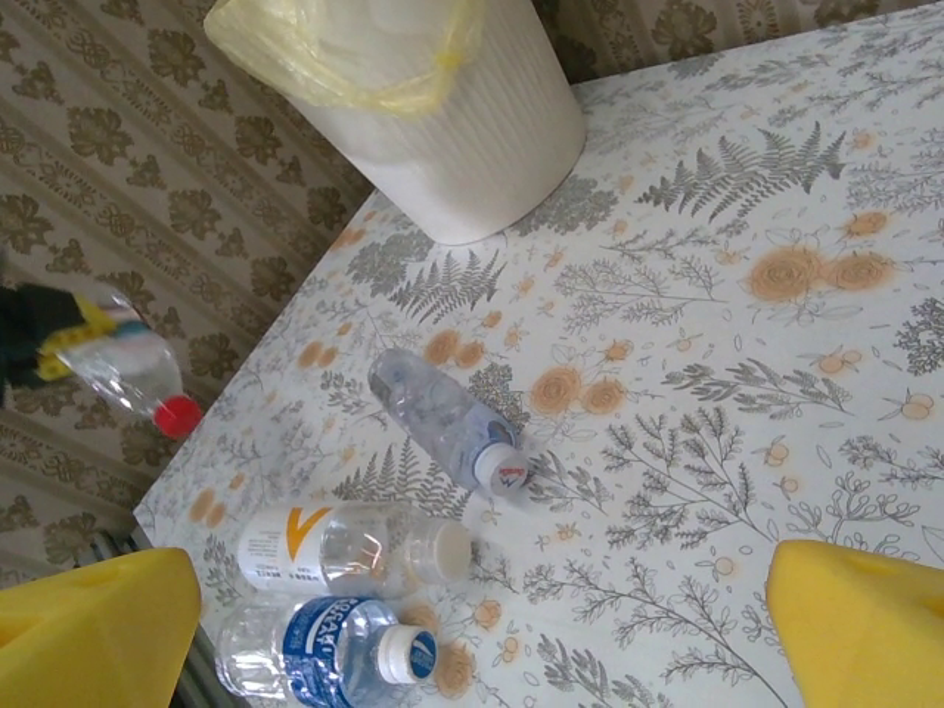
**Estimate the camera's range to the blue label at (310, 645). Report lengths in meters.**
roughly 0.339 meters

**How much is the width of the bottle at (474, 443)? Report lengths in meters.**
roughly 0.052 meters

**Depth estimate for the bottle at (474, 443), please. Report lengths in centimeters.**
roughly 38.8 centimeters

